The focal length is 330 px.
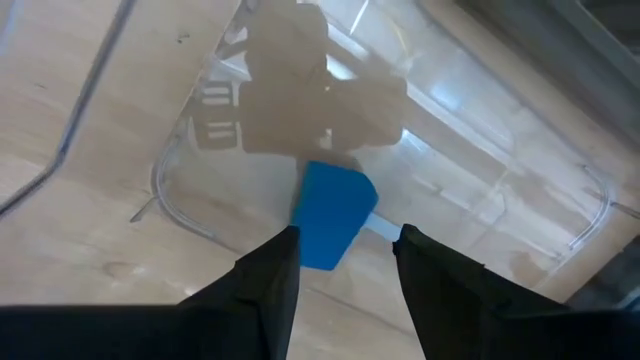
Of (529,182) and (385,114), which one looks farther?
(529,182)

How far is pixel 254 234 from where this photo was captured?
17.4 centimetres

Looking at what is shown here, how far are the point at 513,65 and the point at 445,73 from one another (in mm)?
34

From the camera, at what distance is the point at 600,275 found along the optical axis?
0.211 m

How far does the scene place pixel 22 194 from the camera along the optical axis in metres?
0.152

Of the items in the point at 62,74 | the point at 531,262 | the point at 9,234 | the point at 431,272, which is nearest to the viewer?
the point at 431,272

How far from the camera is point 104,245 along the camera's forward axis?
168 mm

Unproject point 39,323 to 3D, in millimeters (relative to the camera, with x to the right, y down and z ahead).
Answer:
(-30, 15, 35)

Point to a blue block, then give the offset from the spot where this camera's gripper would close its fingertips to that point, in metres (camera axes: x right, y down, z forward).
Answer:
[332,216], offset (-0.005, -0.002, 0.043)

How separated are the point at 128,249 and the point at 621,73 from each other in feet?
0.824

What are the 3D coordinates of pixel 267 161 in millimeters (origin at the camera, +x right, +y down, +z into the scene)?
(-26, -10, 159)

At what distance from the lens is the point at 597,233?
20.1cm

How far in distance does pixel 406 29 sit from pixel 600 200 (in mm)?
159

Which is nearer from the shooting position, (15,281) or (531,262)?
(15,281)

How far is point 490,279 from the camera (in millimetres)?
69

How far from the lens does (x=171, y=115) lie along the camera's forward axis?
0.478 feet

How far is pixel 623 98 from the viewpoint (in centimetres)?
15.0
